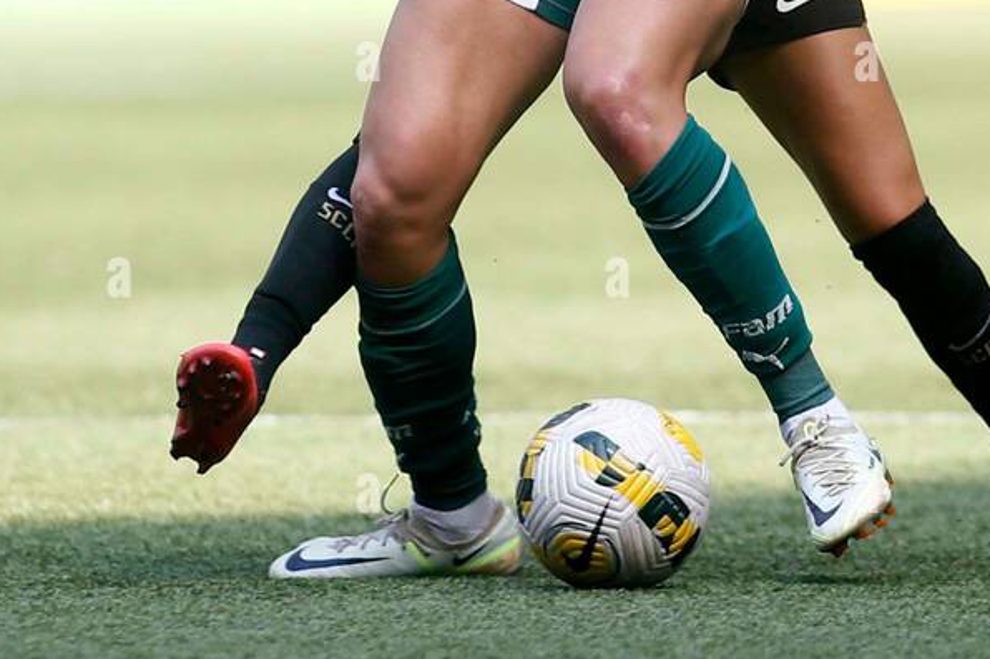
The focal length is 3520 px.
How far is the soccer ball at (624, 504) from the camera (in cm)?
553.9
